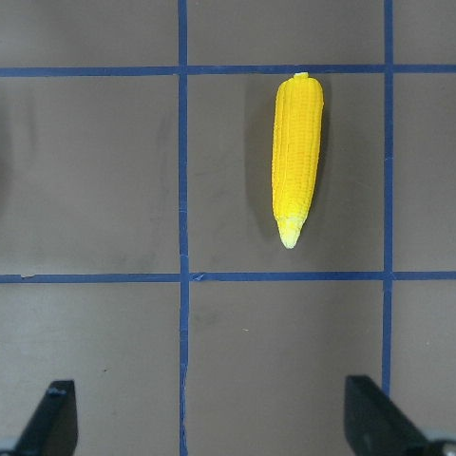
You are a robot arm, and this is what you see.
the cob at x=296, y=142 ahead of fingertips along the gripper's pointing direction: 31.7 centimetres.
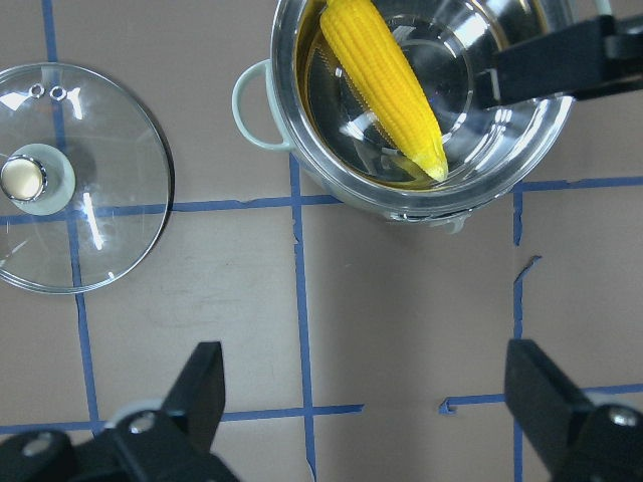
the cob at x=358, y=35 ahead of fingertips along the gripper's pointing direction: 27.8 centimetres.
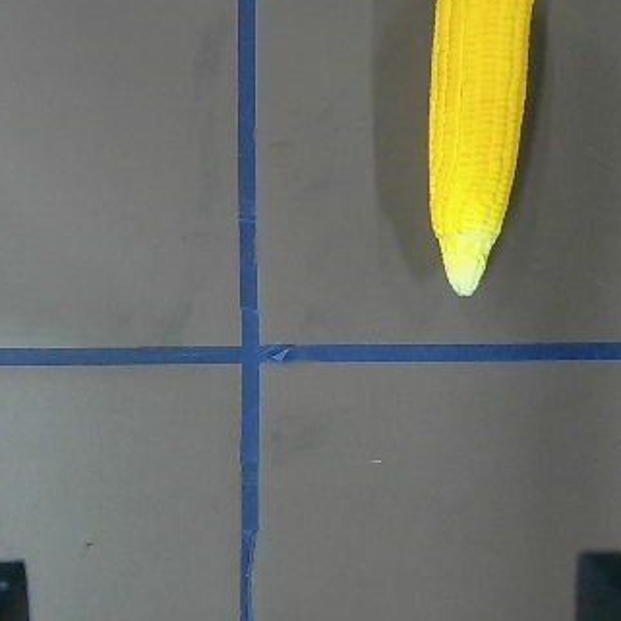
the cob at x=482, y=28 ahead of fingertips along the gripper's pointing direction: 31.7 centimetres.
